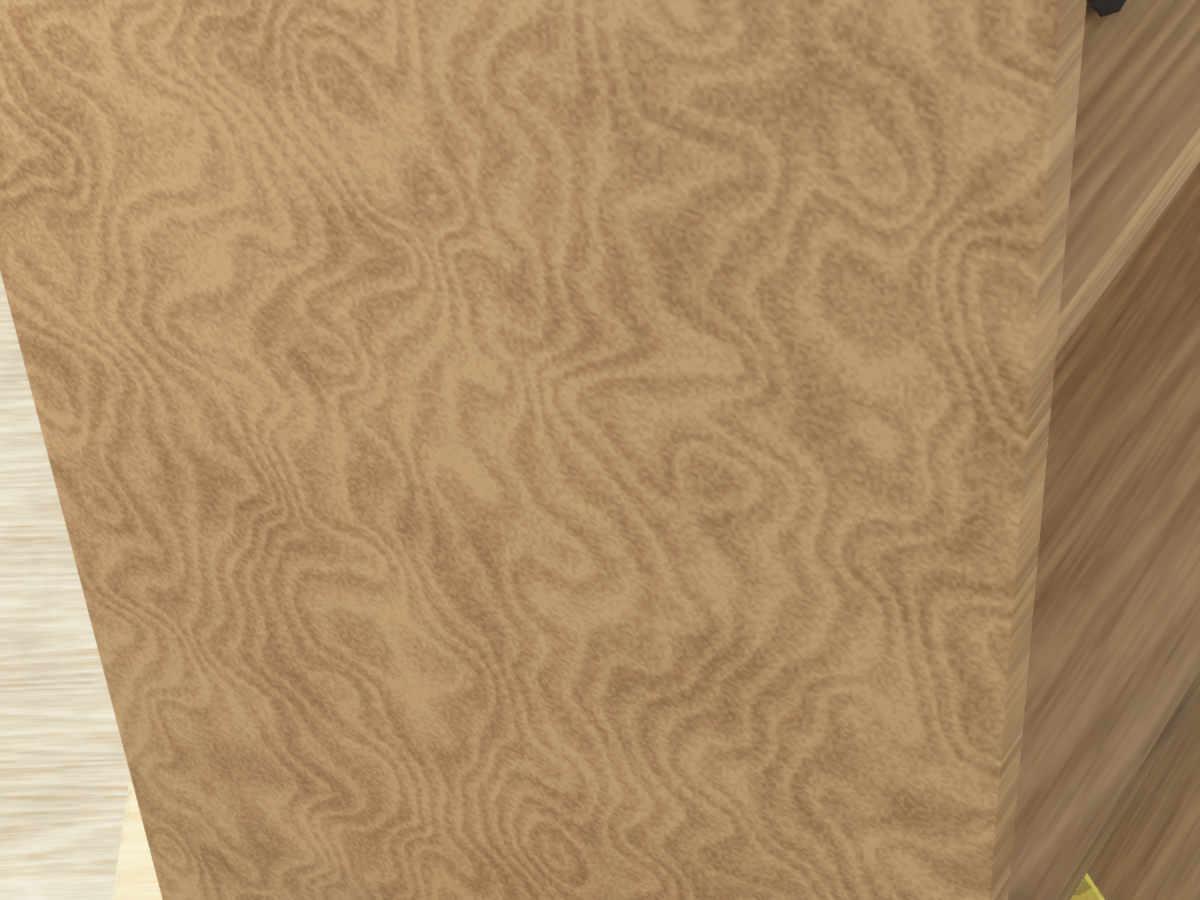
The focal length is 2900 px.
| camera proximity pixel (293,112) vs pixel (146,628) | pixel (293,112) |
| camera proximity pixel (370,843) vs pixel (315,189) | pixel (315,189) |
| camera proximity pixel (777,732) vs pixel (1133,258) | pixel (777,732) |
